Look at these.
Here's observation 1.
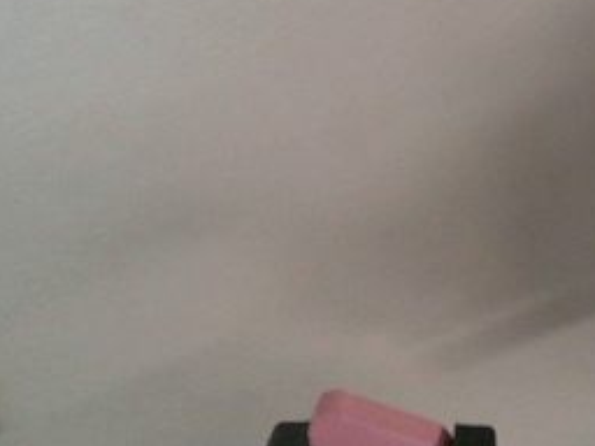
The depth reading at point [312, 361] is 0.238 metres.
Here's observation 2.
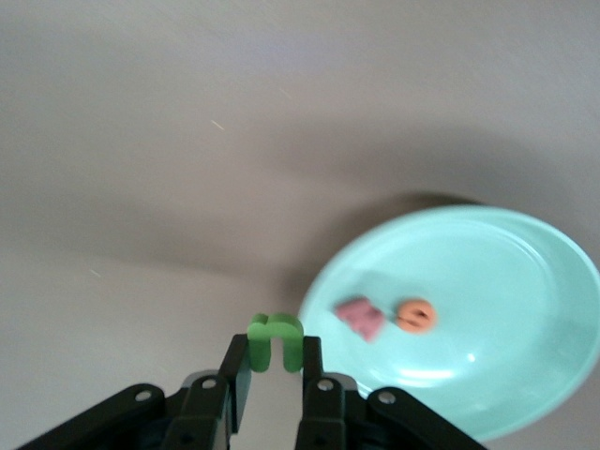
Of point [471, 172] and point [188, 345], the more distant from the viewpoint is point [188, 345].
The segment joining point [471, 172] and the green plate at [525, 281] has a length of 0.088 metres.
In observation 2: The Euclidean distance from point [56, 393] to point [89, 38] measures 0.288 metres.
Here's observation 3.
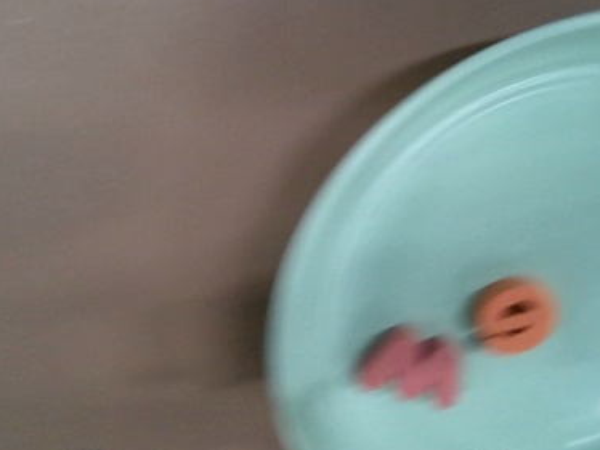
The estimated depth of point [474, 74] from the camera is 0.160 metres.
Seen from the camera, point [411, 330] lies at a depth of 0.203 metres.
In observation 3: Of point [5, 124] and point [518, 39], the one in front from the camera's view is point [518, 39].
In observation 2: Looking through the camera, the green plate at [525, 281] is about 0.243 metres away.
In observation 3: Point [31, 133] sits 0.183 metres from the camera.
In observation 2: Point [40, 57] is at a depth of 0.201 metres.
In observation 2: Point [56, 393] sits 0.309 metres from the camera.
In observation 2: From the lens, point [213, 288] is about 0.259 metres away.
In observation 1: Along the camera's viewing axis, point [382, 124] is 0.208 metres out.
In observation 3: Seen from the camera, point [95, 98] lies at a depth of 0.180 metres.
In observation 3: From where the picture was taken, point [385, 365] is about 0.202 metres away.
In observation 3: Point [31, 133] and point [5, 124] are 0.007 metres apart.
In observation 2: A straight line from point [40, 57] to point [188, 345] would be 0.212 metres long.
